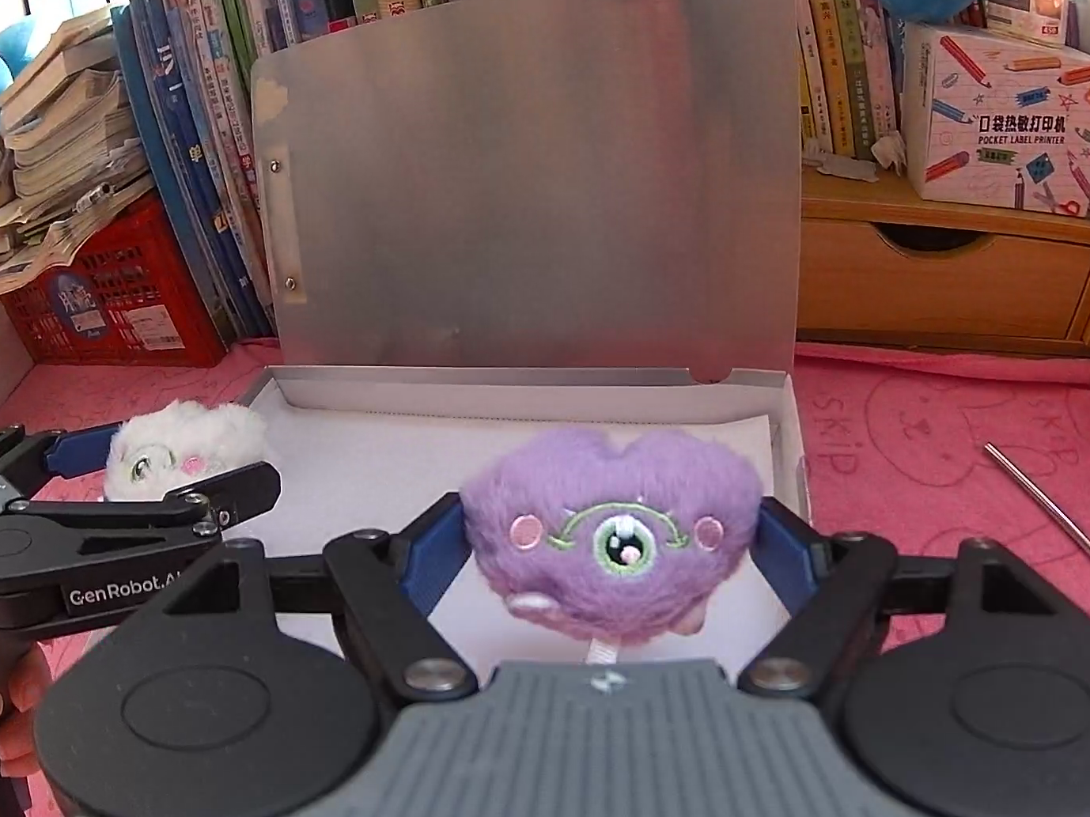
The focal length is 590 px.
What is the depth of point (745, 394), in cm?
27.7
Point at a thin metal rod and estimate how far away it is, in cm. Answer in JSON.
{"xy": [1075, 532], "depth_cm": 20.9}
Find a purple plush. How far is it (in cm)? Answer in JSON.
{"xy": [596, 539], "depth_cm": 11.5}
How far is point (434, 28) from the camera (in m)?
0.267
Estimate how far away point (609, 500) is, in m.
0.121
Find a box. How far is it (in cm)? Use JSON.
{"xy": [1001, 119], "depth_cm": 24.4}
